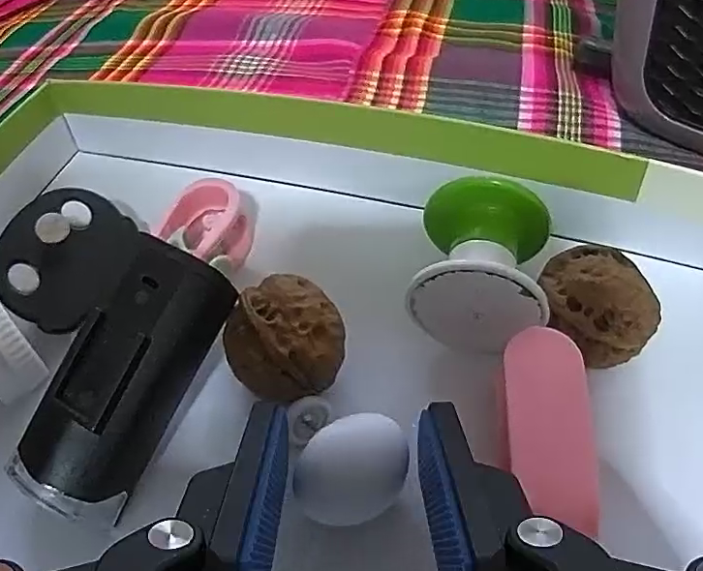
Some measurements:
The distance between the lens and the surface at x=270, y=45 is 255 mm.
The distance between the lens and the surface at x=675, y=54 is 162 mm.
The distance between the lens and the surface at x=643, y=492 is 121 mm.
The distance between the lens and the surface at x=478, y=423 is 136 mm.
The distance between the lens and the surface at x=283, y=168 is 185 mm.
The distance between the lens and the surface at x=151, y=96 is 180 mm.
